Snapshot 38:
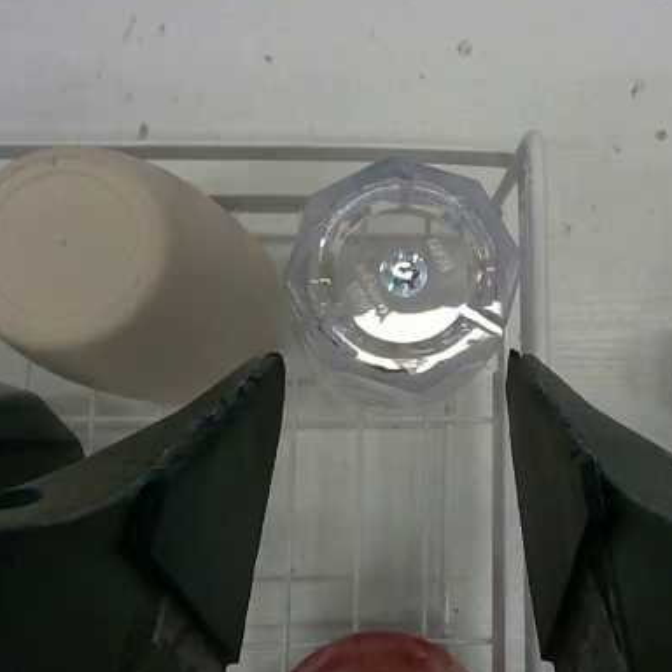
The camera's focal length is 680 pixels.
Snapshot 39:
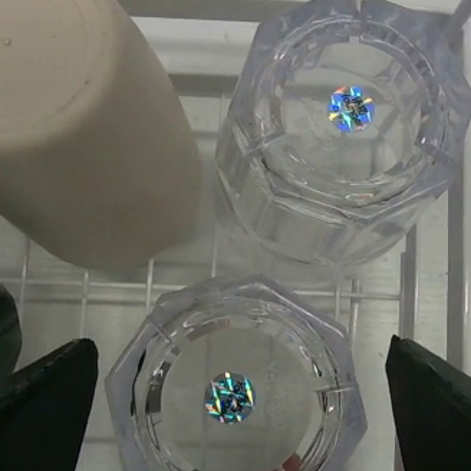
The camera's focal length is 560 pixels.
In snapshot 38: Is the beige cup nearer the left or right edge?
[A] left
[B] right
A

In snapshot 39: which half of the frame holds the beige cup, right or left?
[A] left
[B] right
A

